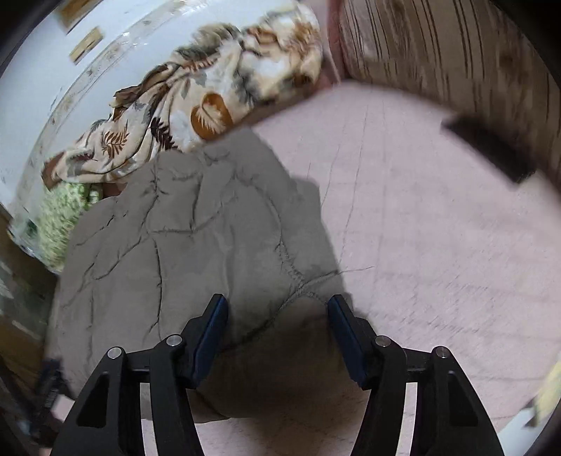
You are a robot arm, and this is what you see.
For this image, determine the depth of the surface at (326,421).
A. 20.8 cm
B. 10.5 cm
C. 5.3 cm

B. 10.5 cm

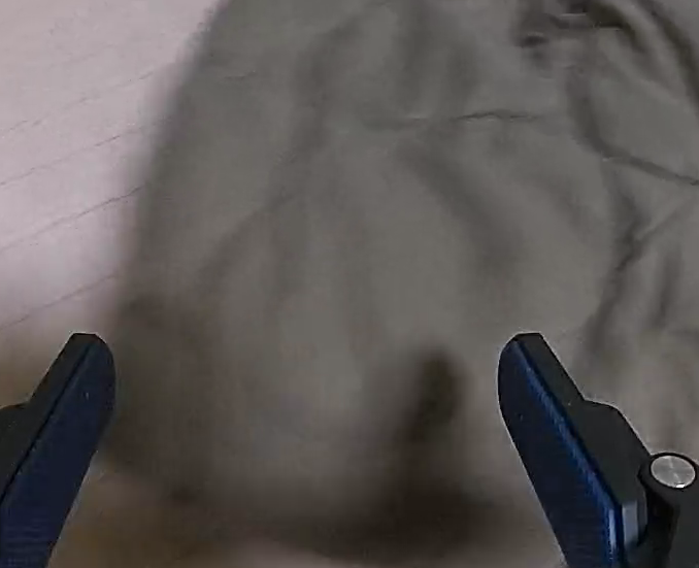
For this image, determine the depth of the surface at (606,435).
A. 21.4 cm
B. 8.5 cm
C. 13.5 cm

B. 8.5 cm

